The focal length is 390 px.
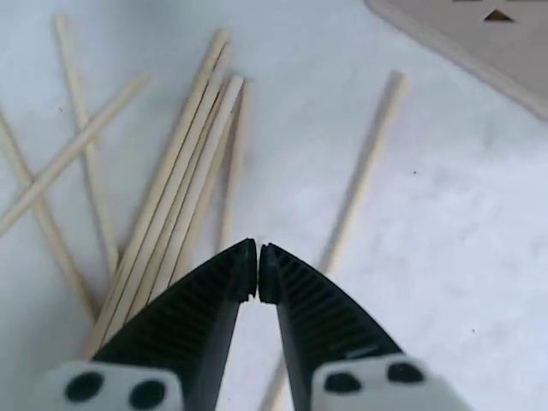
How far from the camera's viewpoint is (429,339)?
18.1cm

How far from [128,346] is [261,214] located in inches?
4.24

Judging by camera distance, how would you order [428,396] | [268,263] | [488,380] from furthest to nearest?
[488,380], [268,263], [428,396]

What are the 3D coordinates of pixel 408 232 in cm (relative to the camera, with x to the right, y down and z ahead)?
(6.6, 1.5, 18.5)

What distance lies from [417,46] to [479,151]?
60 millimetres

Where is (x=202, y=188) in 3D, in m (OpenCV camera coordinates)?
(-0.032, -0.005, 0.187)

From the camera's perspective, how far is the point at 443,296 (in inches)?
7.18

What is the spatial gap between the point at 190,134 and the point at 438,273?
0.445 ft

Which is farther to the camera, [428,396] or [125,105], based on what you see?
[125,105]

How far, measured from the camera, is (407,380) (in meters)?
0.073

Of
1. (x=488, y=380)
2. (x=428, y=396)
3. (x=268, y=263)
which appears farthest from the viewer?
(x=488, y=380)

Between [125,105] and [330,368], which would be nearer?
[330,368]

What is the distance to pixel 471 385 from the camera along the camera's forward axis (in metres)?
0.178

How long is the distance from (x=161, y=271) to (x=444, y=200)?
0.139 meters

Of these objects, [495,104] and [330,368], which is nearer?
[330,368]

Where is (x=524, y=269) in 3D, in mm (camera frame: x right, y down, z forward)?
(120, 33, 183)

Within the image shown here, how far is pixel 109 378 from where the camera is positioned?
0.073 m

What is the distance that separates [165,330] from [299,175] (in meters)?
0.113

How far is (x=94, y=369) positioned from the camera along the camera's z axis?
7.5cm

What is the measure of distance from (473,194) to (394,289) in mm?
59

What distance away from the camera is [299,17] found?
19.6 cm

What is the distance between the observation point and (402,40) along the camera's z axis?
0.636 feet

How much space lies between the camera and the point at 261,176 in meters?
0.188
